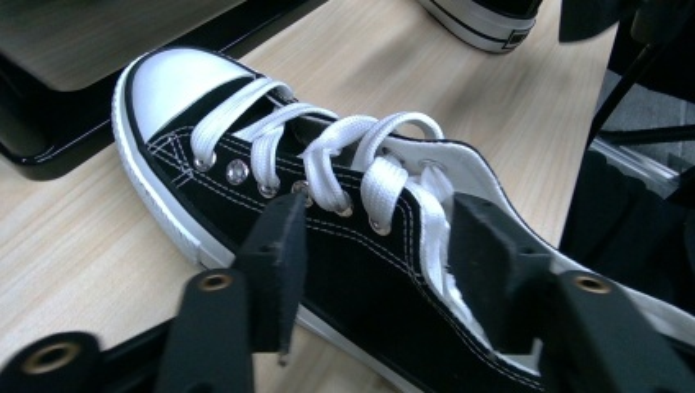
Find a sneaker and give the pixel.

<248, 187>

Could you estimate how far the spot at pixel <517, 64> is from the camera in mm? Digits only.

296

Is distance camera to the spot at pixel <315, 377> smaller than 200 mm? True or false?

True.

